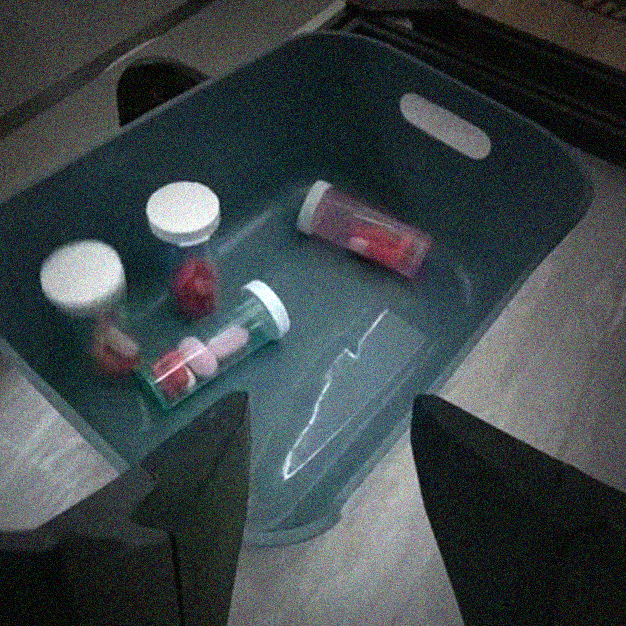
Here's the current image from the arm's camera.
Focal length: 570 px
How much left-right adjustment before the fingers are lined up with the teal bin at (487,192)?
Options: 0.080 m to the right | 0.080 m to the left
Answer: 0.080 m to the right
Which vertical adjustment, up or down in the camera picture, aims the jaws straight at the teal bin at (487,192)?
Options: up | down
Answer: up
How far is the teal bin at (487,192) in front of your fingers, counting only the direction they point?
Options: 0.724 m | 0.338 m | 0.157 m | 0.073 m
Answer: 0.157 m
